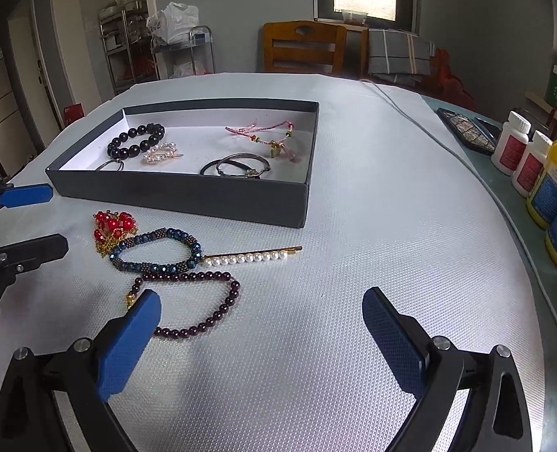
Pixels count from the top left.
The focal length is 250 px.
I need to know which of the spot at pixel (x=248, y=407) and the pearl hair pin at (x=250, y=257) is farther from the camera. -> I think the pearl hair pin at (x=250, y=257).
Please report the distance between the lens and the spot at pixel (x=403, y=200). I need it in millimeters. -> It's about 213 mm away.
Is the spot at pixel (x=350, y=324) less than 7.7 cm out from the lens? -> No.
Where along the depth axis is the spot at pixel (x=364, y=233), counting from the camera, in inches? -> Roughly 7.3 in.
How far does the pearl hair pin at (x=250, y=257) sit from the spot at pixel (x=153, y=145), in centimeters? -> Estimated: 21.7 cm.
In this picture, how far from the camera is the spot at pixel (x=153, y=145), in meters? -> It's roughly 0.278 m from the lens.
